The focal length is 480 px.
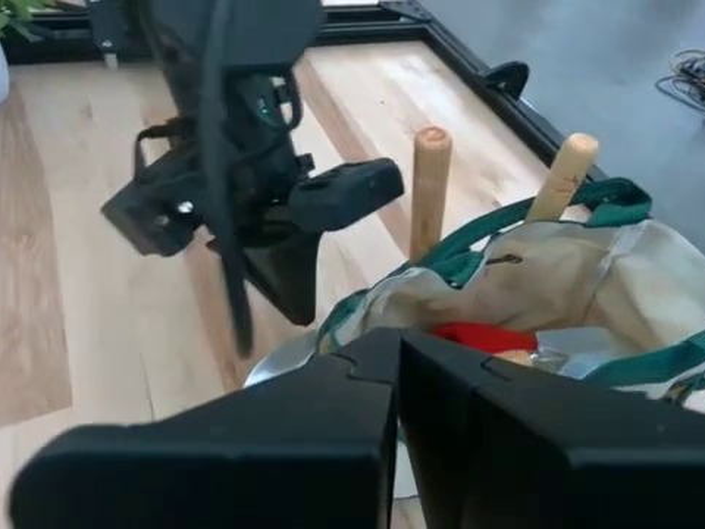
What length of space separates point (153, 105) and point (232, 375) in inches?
12.83

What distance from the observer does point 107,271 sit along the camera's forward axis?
358 mm

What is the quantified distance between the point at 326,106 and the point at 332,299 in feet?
0.887

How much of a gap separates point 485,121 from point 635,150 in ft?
7.764

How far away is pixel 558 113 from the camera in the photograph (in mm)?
2613

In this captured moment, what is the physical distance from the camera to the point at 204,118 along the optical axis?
0.237 metres

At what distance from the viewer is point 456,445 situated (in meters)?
0.067

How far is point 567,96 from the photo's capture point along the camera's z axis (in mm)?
2758

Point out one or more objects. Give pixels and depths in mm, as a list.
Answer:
- bag (614, 300): 299 mm

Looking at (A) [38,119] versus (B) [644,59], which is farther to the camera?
(B) [644,59]

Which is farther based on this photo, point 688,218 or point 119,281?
point 688,218

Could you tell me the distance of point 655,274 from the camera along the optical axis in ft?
0.895

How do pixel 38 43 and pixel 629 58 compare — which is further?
pixel 629 58

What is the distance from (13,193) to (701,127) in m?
3.393

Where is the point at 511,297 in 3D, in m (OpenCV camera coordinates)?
(0.106, 0.022, 0.316)

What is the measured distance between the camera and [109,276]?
13.96 inches

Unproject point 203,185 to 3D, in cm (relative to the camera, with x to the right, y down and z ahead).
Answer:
(-7.4, -3.9, 23.8)

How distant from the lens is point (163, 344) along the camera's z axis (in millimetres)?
326
